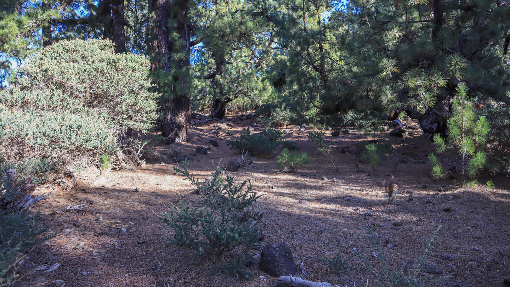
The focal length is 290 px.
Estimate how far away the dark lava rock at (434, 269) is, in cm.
247.7
